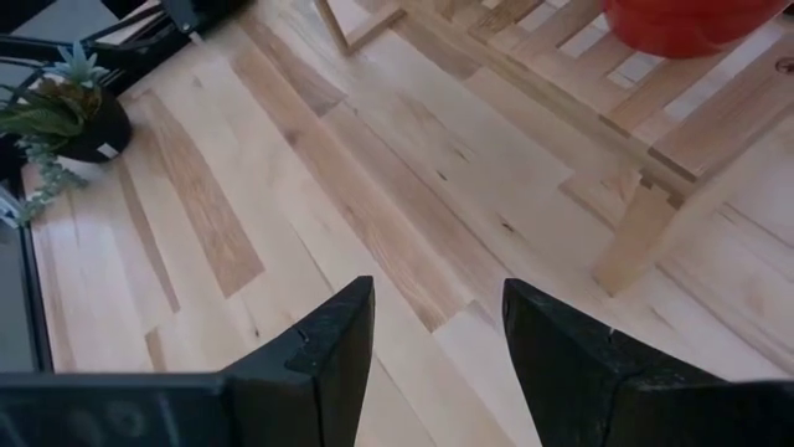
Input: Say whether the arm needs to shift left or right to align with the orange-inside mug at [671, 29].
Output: Easy: right.
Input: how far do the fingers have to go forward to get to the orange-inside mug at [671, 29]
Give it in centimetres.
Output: 7.3 centimetres.
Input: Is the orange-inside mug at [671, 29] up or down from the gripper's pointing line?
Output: The gripper should go up.
